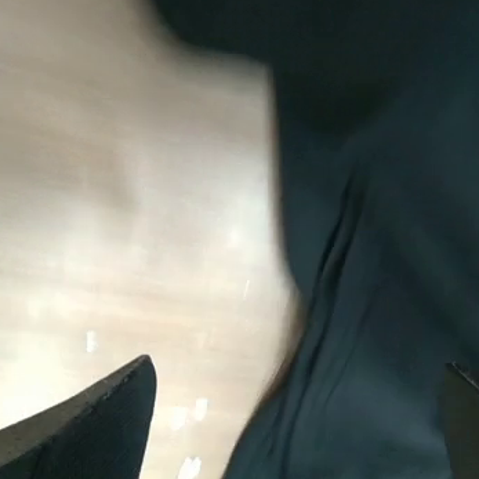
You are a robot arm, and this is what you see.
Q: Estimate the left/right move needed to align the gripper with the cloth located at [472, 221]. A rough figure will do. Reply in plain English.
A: Compared with the fingertips, the cloth located at [472, 221] sits off to the side by 0.07 m right.
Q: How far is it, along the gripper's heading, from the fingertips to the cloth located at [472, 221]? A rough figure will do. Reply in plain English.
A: The gripper's remaining advance to be level with the cloth located at [472, 221] is 0.09 m.
